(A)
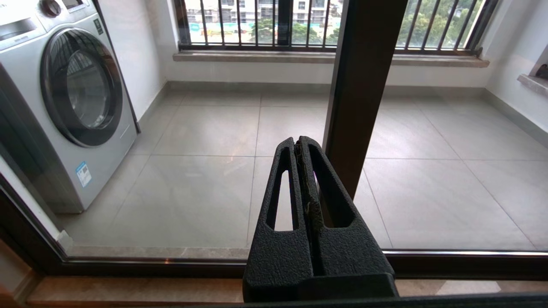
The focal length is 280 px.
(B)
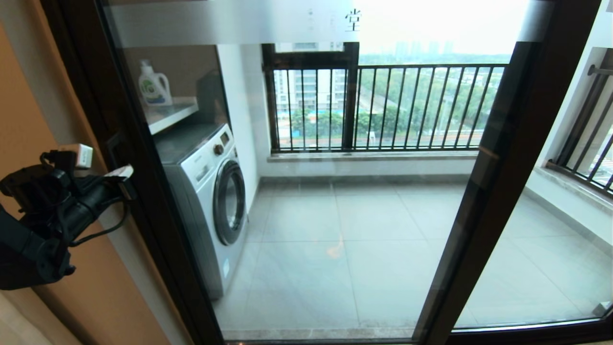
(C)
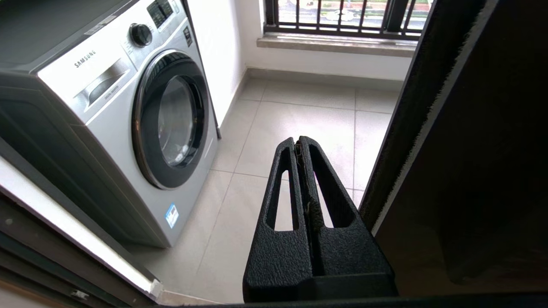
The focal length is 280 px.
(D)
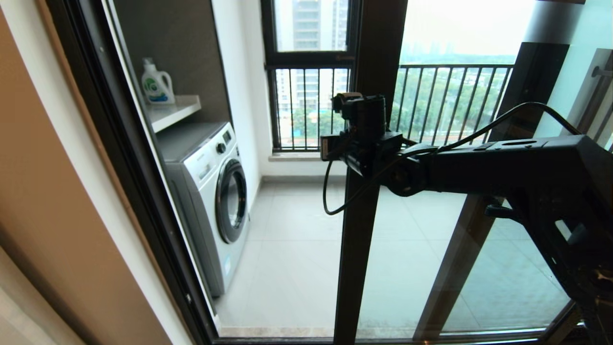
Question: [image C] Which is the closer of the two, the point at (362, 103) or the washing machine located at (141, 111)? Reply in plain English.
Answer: The nearer to the camera, of the point at (362, 103) and the washing machine located at (141, 111), is the washing machine located at (141, 111).

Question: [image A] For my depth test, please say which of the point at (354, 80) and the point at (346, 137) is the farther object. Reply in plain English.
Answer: Comparing how far the point at (354, 80) and the point at (346, 137) are from the camera, the farther is the point at (346, 137).

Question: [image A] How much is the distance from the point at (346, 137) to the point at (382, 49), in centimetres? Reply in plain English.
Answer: The distance of the point at (346, 137) from the point at (382, 49) is about 17.7 centimetres.

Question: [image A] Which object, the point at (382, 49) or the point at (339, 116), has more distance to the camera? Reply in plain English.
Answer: Between the point at (382, 49) and the point at (339, 116), the object deeper in the scene is the point at (339, 116).

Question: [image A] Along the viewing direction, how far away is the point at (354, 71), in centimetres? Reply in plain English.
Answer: The point at (354, 71) has a depth from the camera of 45.4 centimetres.

